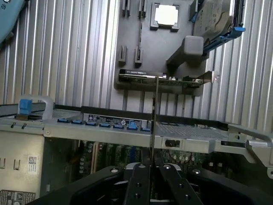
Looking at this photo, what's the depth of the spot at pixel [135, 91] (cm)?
About 39 cm.

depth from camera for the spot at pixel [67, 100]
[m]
About 0.39 m.

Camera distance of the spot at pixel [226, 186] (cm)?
About 8 cm.

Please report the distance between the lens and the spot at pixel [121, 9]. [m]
About 0.38 m.

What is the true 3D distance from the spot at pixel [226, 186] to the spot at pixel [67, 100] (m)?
About 0.37 m.

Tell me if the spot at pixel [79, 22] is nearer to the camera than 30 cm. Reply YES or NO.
NO.

